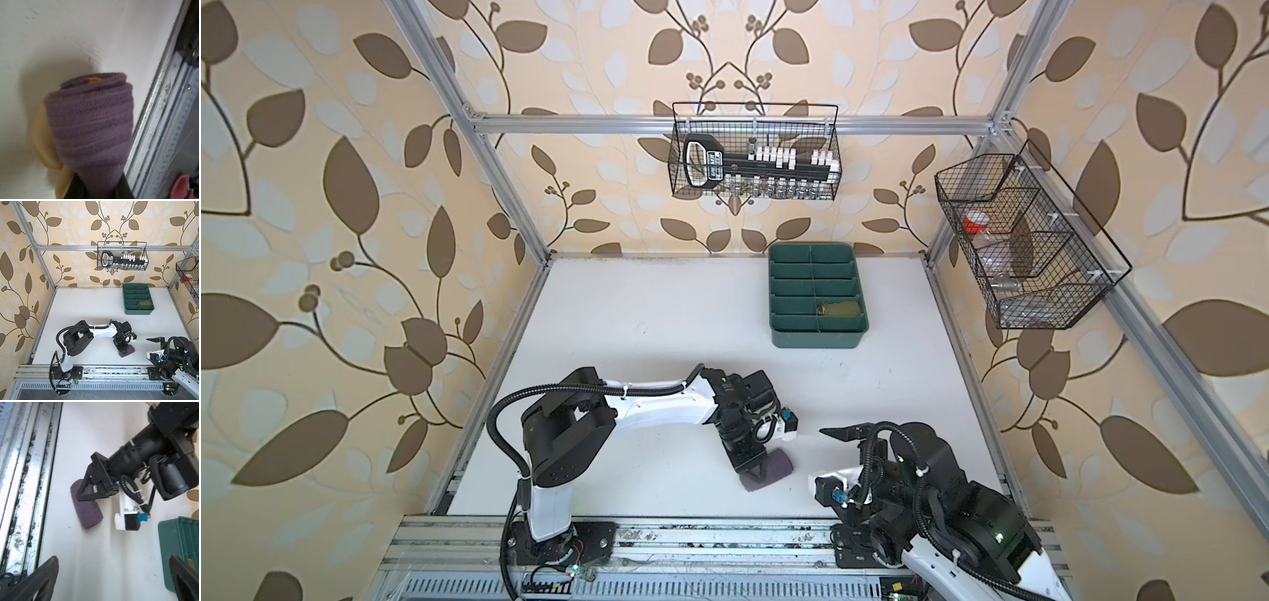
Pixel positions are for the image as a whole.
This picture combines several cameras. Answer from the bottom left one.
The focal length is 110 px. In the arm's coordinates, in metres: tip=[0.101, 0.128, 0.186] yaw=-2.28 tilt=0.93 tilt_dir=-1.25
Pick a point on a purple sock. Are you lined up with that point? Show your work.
Purple sock: at (88, 510)
Going straight down, the gripper lands at: (63, 545)
Offset right in the image ≈ 0.037 m
Offset up in the image ≈ 0.069 m
Image right, in the arm's axes = (cos(yaw), sin(yaw)) = (cos(-2.28), sin(-2.28)) = (-0.651, -0.759)
Image up, in the arm's axes = (-sin(yaw), cos(yaw)) = (0.759, -0.651)
Move = offset right × image right + offset up × image up = 0.037 × (-0.651, -0.759) + 0.069 × (0.759, -0.651) = (0.028, -0.073) m
New position = tip + move = (0.101, 0.128) + (0.028, -0.073) = (0.129, 0.055) m
Distance to move = √(0.028² + (-0.073)²) = 0.078 m
Lined up (within 0.02 m)? 0.078 ≥ 0.02, so no
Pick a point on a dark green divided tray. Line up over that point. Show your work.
Dark green divided tray: at (167, 539)
Going straight down, the gripper lands at: (63, 545)
Offset right in the image ≈ 0.331 m
Offset up in the image ≈ 0.003 m
Image right, in the arm's axes = (cos(yaw), sin(yaw)) = (cos(-2.28), sin(-2.28)) = (-0.651, -0.759)
Image up, in the arm's axes = (-sin(yaw), cos(yaw)) = (0.759, -0.651)
Move = offset right × image right + offset up × image up = 0.331 × (-0.651, -0.759) + 0.003 × (0.759, -0.651) = (-0.213, -0.253) m
New position = tip + move = (0.101, 0.128) + (-0.213, -0.253) = (-0.112, -0.125) m
Distance to move = √((-0.213)² + (-0.253)²) = 0.331 m
Lined up before the move (within 0.02 m)? 0.331 ≥ 0.02, so no
